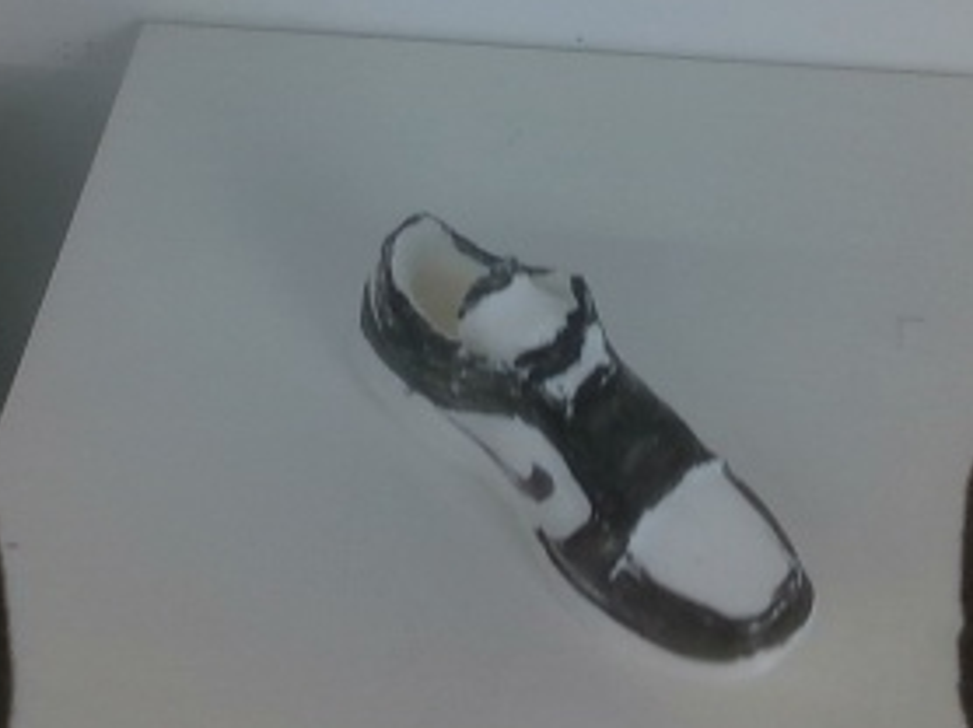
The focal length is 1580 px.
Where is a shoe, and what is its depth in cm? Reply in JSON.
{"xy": [663, 537], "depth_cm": 43.5}
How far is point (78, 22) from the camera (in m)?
0.660
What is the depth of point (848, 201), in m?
0.576
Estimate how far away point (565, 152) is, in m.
0.599
